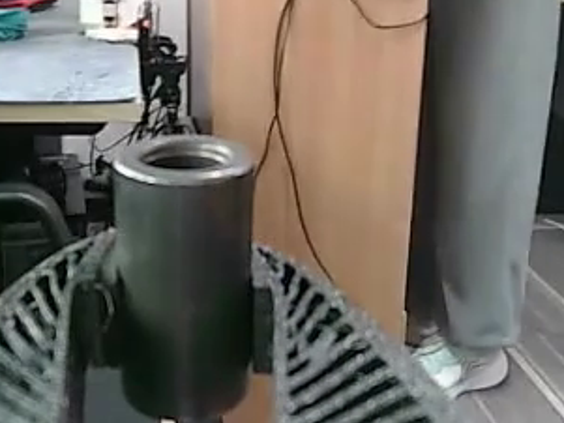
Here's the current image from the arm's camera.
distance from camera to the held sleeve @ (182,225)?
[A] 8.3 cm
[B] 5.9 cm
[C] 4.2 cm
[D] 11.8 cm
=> D
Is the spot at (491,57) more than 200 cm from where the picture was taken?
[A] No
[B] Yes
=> A
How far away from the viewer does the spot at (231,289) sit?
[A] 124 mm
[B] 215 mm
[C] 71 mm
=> A
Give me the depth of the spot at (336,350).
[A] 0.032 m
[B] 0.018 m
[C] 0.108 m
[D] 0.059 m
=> C
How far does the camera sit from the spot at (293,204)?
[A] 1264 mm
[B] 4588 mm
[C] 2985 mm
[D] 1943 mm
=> A
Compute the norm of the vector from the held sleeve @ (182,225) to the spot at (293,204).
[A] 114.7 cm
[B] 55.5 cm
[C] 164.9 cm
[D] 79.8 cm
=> A
